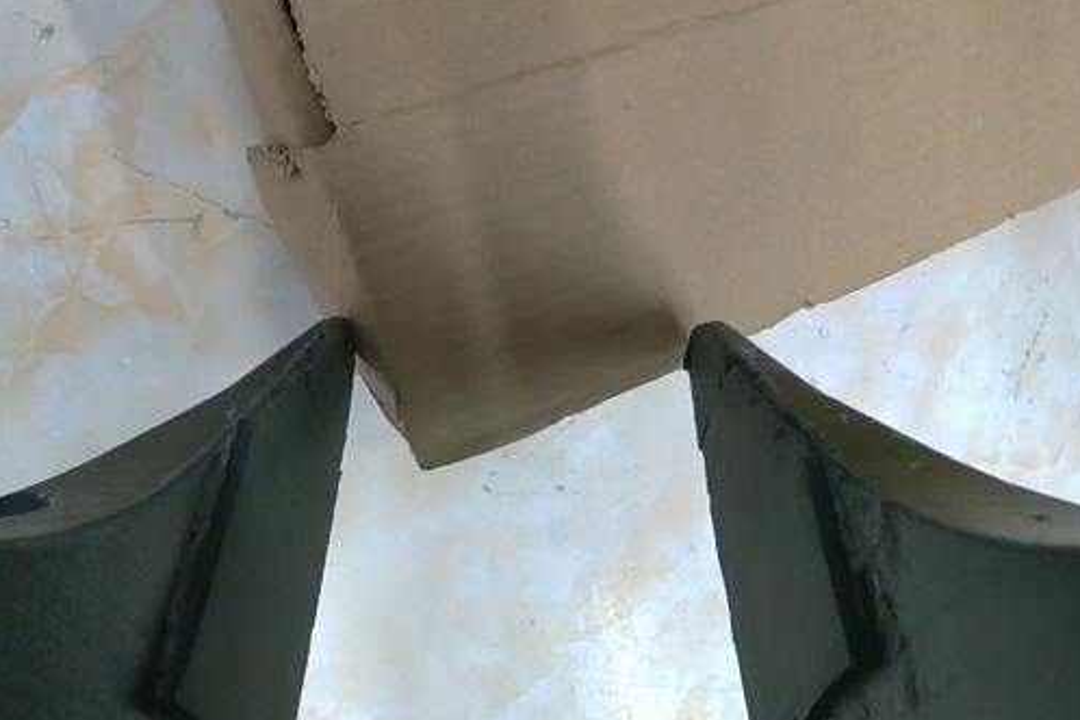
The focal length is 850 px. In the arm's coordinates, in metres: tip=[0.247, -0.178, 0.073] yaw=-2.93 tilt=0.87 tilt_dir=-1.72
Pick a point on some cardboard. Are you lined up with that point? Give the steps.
Cardboard: pixel (643, 27)
Going straight down, the gripper lands at: (532, 344)
Gap right in the image: about 0.017 m
Gap up in the image: about 0.055 m
Image right, in the arm's axes = (cos(yaw), sin(yaw)) = (cos(-2.93), sin(-2.93)) = (-0.978, -0.210)
Image up, in the arm's axes = (-sin(yaw), cos(yaw)) = (0.210, -0.978)
Move = gap right * image right + gap up * image up = 0.017 * (-0.978, -0.210) + 0.055 * (0.210, -0.978) = (-0.005, -0.057) m
Target = tip + move = (0.247, -0.178) + (-0.005, -0.057) = (0.242, -0.235) m
Distance to move = sqrt((-0.005)^2 + (-0.057)^2) = 0.057 m
Lined up (within 0.02 m)? 0.057 >= 0.02, so no
